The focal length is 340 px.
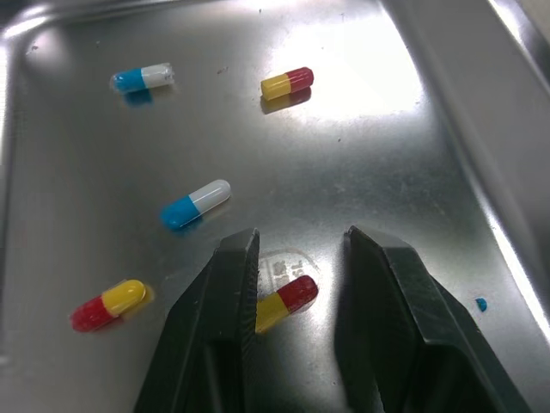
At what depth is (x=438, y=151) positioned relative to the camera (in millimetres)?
114

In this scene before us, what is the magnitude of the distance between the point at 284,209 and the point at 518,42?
0.322ft

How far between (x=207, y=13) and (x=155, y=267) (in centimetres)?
10.9

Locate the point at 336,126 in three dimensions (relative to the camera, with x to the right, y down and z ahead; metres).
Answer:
(0.021, -0.029, 0.119)

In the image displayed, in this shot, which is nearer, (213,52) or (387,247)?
(387,247)

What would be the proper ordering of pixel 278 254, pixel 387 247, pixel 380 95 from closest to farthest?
pixel 387 247, pixel 278 254, pixel 380 95

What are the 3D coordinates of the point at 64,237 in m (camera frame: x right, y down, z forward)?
(-0.066, 0.009, 0.104)

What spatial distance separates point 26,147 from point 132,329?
77 millimetres

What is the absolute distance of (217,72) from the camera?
130 mm

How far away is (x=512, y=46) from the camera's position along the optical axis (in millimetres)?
112

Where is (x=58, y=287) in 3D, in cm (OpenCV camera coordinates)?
(-6.4, 2.3, 9.8)

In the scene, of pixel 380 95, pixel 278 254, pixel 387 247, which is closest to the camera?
pixel 387 247

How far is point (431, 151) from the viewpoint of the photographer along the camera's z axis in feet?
0.375

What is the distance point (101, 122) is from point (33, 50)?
5.1cm

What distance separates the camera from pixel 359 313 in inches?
3.78

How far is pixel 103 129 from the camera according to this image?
12.0 centimetres

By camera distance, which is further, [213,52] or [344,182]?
[213,52]

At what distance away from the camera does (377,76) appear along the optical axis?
5.01 inches

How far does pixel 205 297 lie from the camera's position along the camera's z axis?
0.067 m

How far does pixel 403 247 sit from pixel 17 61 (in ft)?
0.520

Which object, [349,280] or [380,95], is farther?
[380,95]

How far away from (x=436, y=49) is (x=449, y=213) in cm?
6.3

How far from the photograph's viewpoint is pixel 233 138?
0.387ft
